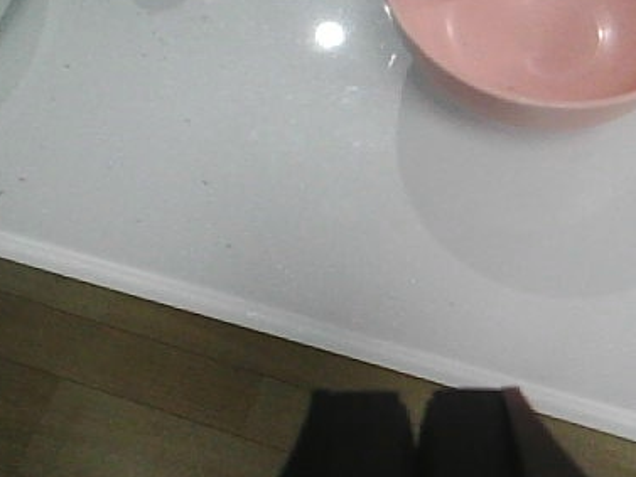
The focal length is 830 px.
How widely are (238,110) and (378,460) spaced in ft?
0.917

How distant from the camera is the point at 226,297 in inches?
12.85

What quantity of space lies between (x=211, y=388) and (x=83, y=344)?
7.26 inches

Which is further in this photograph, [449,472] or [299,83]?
[299,83]

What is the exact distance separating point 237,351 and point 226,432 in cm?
10.6

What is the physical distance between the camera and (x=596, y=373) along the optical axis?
30.2cm

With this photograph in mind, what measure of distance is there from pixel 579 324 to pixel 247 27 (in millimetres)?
191

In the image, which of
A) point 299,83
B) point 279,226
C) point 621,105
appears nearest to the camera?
point 621,105

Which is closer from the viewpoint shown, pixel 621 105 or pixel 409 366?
pixel 621 105

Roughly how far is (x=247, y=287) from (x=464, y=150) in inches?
4.14

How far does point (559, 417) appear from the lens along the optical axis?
30.0 cm

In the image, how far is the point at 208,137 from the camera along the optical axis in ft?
1.153

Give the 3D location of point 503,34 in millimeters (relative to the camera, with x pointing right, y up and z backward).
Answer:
(79, 87, -349)

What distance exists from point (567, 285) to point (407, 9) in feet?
0.409

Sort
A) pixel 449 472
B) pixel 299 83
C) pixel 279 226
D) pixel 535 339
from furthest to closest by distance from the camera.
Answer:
1. pixel 299 83
2. pixel 279 226
3. pixel 535 339
4. pixel 449 472

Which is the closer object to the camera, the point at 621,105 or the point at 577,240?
the point at 621,105

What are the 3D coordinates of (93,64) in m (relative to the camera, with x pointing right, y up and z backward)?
(-0.095, 0.074, -0.367)

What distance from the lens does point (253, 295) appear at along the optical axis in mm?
325

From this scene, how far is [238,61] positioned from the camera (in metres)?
0.364

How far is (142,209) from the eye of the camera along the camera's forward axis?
34.2cm

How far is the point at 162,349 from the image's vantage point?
1.139m

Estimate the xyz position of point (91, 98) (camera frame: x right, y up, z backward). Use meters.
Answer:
(-0.094, 0.059, -0.362)

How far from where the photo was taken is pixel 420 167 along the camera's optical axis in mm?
340
